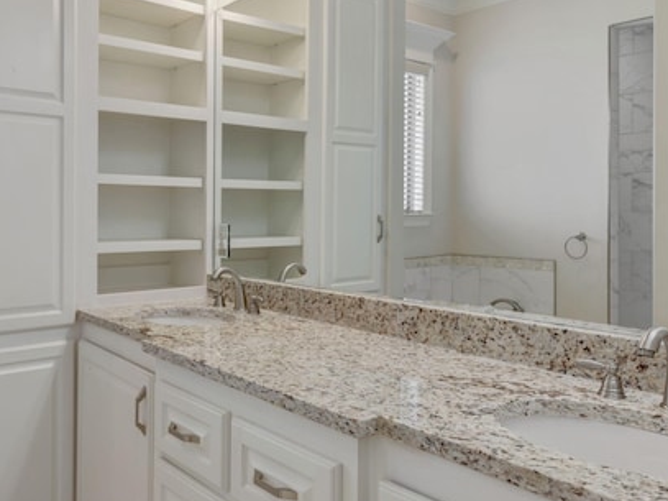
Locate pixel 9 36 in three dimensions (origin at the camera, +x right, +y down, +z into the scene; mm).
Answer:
(-1038, -681, 1854)

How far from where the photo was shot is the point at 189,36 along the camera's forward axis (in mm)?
2441

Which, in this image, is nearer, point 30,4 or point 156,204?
point 30,4

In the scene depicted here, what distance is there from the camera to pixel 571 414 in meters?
1.21

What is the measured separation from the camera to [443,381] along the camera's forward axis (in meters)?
1.33

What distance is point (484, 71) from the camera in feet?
5.26

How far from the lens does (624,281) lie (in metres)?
1.40

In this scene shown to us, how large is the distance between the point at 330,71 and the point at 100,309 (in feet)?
3.70

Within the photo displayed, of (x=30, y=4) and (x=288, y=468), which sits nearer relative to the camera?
(x=288, y=468)

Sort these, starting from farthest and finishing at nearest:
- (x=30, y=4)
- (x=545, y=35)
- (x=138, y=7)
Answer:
(x=138, y=7), (x=30, y=4), (x=545, y=35)

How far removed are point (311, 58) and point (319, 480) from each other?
1410mm

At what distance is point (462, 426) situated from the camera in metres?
1.05

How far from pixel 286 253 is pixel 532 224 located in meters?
0.93

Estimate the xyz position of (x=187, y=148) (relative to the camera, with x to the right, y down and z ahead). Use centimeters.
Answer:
(-60, -41, 246)

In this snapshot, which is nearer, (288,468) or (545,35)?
(288,468)

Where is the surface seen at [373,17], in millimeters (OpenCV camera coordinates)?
(118, -707, 1861)

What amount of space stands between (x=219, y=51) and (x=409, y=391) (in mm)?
1634

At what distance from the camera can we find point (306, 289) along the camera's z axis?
6.88 feet

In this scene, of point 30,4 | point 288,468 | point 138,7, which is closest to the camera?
point 288,468

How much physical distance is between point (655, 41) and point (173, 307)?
5.34 ft

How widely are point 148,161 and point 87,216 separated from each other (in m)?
0.47

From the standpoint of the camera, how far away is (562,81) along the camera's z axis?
147cm

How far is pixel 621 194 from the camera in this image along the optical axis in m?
1.38
